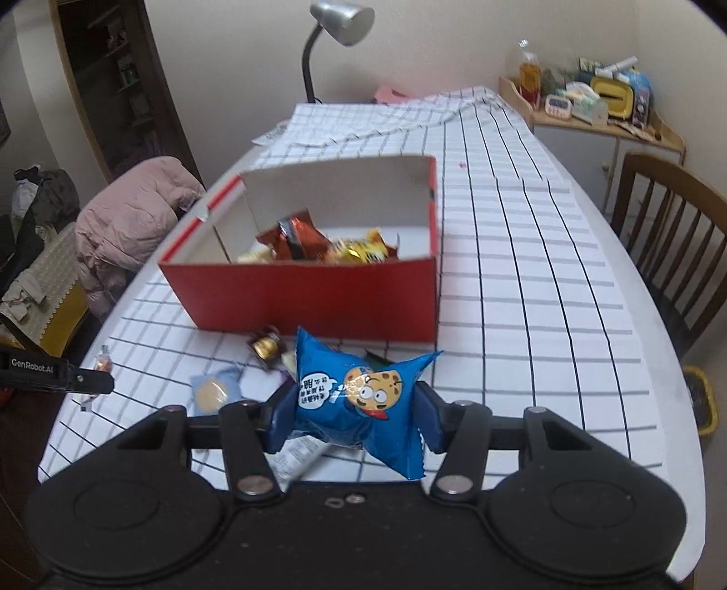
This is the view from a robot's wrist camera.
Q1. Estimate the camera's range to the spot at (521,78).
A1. 73.9 cm

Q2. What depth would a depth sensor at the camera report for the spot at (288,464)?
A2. 24.0 cm

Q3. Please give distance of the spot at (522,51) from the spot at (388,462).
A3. 115.6 cm

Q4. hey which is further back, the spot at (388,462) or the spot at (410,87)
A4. the spot at (410,87)

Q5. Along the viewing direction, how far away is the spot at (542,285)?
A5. 35.1 cm

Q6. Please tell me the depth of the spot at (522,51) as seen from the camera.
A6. 72.2 cm

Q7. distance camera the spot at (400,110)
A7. 86.1 cm

